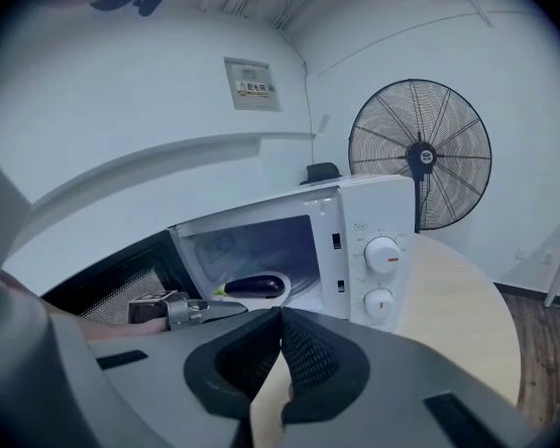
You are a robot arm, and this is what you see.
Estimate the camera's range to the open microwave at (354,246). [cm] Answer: ~16.2 cm.
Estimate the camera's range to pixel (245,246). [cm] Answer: ~55.1 cm.
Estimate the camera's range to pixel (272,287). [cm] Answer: ~27.6 cm.
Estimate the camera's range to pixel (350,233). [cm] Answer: ~16.0 cm.
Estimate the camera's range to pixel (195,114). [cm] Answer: ~84.0 cm.
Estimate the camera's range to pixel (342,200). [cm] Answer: ~15.4 cm.
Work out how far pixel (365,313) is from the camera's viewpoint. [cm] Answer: ~18.3 cm.
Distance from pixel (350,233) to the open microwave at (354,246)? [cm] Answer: ~1.7 cm.
